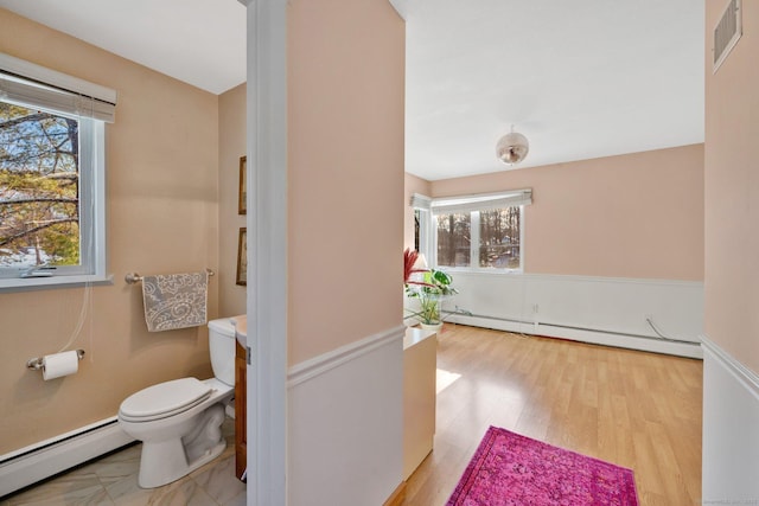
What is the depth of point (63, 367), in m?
1.516
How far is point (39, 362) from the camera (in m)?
1.500
